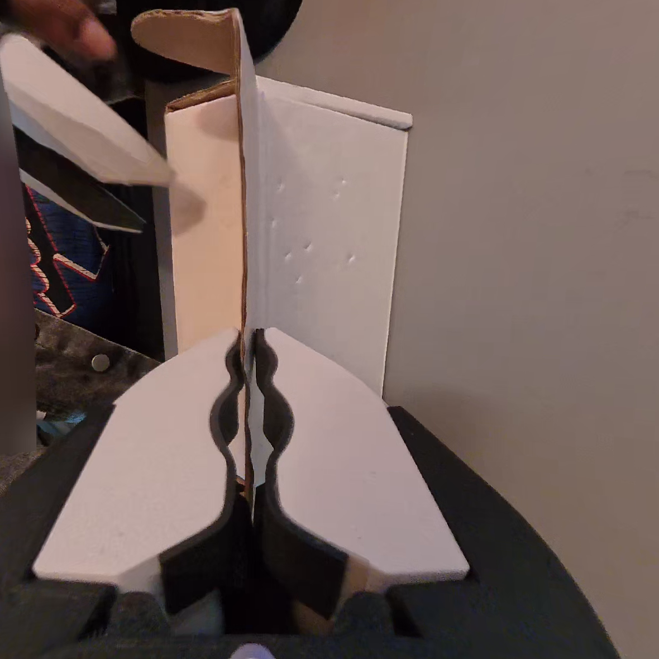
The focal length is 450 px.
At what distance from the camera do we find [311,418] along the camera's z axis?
9.2cm

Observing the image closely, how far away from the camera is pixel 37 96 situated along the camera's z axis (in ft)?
0.39

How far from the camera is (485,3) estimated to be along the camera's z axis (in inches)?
8.10

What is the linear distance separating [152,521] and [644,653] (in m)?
0.24

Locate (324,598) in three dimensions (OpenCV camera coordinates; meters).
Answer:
(-0.002, 0.043, 0.069)

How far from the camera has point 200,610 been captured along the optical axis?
24.8 centimetres

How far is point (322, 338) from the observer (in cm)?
21.3

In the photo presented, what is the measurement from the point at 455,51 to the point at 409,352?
0.14m

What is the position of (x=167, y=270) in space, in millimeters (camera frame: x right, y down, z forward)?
(-147, -50, 382)

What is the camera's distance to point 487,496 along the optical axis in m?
0.08

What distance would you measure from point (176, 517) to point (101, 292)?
0.39m

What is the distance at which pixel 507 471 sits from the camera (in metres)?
0.23

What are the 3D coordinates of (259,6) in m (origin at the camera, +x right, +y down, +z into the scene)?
(-0.042, -0.171, 0.253)

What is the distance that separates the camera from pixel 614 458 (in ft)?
0.67

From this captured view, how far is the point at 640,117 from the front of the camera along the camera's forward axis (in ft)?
0.60
